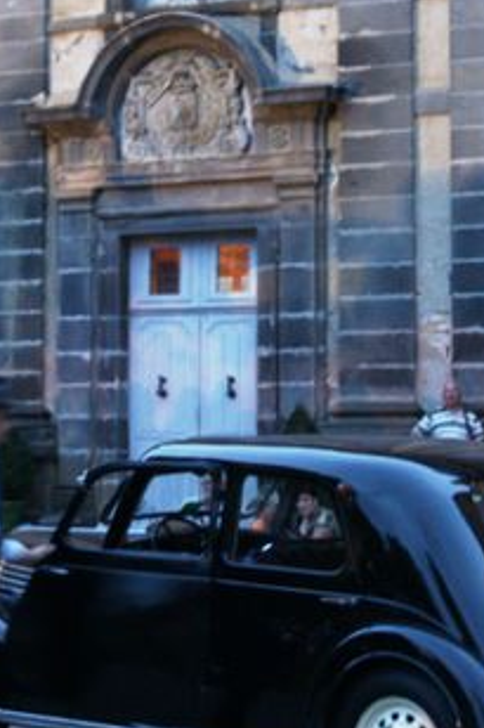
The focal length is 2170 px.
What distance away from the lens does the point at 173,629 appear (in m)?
9.00

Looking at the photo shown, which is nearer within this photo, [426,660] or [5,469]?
[426,660]

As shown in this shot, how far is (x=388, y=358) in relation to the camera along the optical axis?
1848 centimetres

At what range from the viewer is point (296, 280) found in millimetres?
18919

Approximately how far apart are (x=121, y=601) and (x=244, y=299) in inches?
410

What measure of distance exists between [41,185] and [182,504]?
11218 millimetres

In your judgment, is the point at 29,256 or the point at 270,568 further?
the point at 29,256

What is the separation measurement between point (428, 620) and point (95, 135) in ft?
39.6

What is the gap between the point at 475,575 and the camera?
8.37m

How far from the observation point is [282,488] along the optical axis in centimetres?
900

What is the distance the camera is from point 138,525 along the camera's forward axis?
9.42m

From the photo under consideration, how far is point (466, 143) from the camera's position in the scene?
18.3 m

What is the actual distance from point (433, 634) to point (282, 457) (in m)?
1.13

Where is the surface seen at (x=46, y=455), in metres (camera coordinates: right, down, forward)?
(-1.78, 0.82, 19.86)

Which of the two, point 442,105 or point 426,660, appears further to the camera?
point 442,105

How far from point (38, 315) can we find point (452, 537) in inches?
474

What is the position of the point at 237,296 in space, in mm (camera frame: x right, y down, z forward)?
(-42, -604, 19536)

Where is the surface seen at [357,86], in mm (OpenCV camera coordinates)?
(1004, -2399, 18736)

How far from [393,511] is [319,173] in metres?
10.4

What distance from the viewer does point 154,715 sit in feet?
29.6

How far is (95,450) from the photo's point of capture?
1961cm
